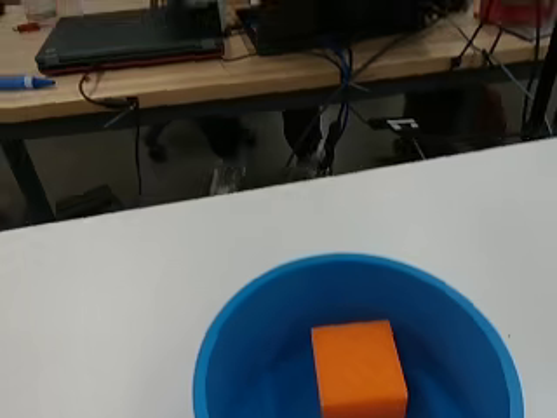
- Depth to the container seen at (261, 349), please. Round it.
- around 13 inches
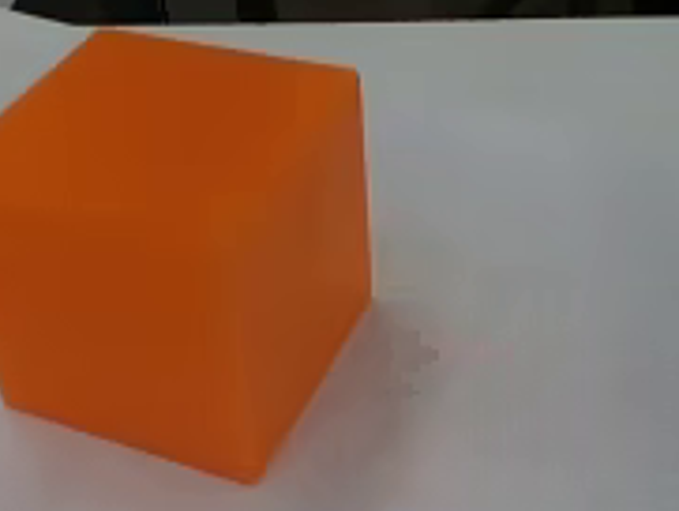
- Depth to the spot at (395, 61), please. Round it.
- around 21 inches
